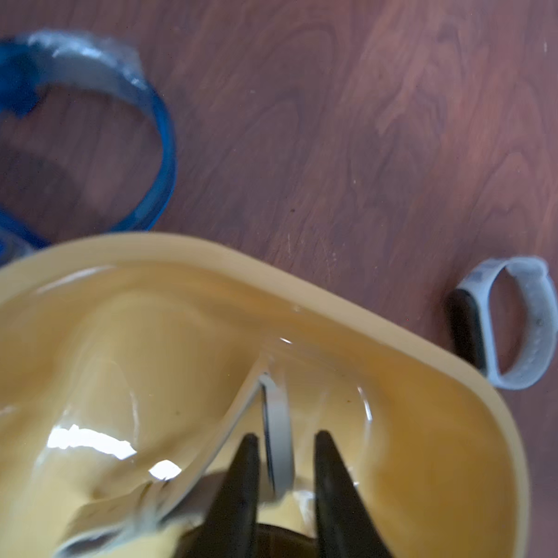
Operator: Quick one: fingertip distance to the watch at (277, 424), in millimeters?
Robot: The watch at (277, 424) sits 12 mm from the gripper's fingertips.
